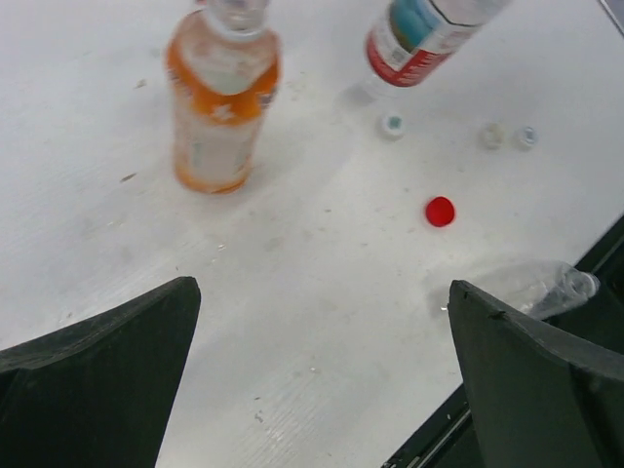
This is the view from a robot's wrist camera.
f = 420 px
Centering the tool tip on the bright red bottle cap calls for a sideways translation of 4.5 inches to the right.
The fingertips would draw level with the bright red bottle cap after a forward move of 8.9 inches.
